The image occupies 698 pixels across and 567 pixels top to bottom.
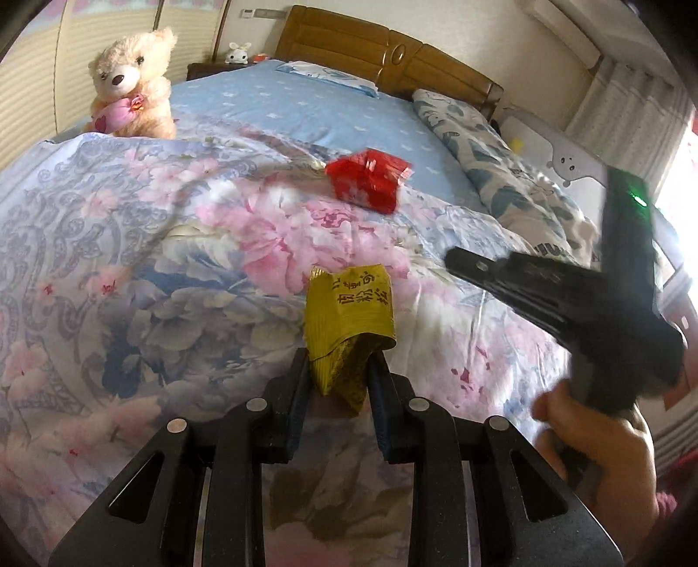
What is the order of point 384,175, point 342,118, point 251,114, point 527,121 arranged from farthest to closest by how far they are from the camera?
point 527,121 → point 342,118 → point 251,114 → point 384,175

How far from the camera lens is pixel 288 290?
0.161m

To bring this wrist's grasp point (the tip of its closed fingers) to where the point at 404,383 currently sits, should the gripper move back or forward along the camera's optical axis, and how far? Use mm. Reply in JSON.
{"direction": "back", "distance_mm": 39}

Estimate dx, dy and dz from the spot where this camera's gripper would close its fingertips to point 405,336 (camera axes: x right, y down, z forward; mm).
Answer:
(43, -3, 31)

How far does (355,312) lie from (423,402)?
4.6 centimetres

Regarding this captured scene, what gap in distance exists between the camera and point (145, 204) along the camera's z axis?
6.63 inches

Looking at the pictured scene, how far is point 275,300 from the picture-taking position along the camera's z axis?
0.501 feet

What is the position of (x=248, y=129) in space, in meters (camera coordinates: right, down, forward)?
(-0.169, -0.304, 0.437)

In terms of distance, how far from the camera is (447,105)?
1.418 m

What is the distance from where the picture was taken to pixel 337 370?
0.335 ft

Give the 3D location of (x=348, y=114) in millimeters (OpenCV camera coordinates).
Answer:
(45, -611, 818)

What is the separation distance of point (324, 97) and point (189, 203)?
3.388 ft

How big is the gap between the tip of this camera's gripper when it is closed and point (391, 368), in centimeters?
3.6

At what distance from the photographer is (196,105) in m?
0.524

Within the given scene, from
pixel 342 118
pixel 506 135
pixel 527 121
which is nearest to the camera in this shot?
pixel 342 118

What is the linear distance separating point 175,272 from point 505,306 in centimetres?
27.2

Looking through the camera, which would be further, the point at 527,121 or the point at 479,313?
the point at 527,121

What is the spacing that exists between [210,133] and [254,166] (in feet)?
0.798

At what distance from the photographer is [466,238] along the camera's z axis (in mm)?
278

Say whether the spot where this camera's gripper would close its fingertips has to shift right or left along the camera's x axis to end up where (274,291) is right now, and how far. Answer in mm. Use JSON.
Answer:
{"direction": "left", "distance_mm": 36}

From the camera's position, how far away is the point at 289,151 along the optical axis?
1.376ft

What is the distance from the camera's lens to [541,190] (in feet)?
2.431

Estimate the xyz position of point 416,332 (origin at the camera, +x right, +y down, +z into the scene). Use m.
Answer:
(0.052, 0.030, 0.167)

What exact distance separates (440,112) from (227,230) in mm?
1574

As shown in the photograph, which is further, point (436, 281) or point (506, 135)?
point (506, 135)

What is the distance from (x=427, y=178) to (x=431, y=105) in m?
1.199

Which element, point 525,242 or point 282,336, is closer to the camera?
point 282,336
